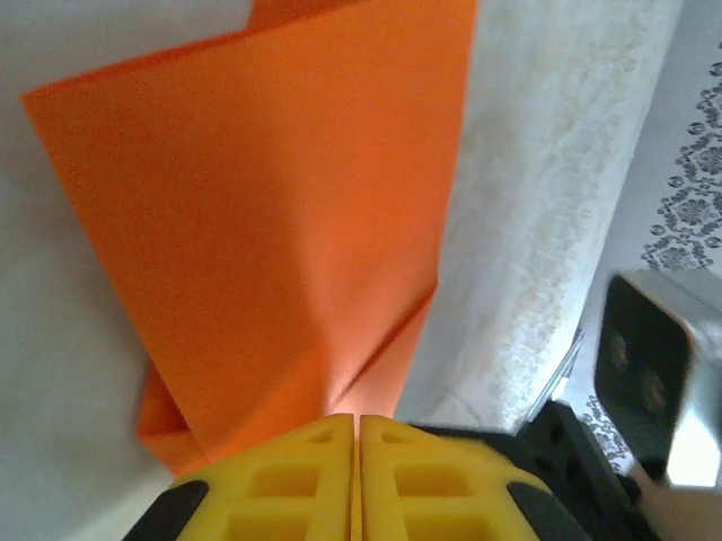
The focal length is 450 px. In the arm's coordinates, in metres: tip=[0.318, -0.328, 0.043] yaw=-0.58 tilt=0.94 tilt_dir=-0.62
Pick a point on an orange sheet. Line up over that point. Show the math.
Orange sheet: at (256, 175)
Spot straight below the gripper: (283, 392)
Error right in the image: about -0.003 m
Error up in the image: about 0.053 m
Image right, in the arm's axes = (cos(yaw), sin(yaw)) = (cos(-0.58), sin(-0.58)) = (0.836, -0.548)
Image up, in the arm's axes = (-sin(yaw), cos(yaw)) = (0.548, 0.836)
Move = error right * image right + error up * image up = -0.003 * (0.836, -0.548) + 0.053 * (0.548, 0.836) = (0.027, 0.046) m
New position = tip + move = (0.318, -0.328) + (0.027, 0.046) = (0.345, -0.282) m
Distance to move = sqrt(0.027^2 + 0.046^2) = 0.053 m
Lined up to begin with (within 0.02 m)? 0.053 >= 0.02, so no
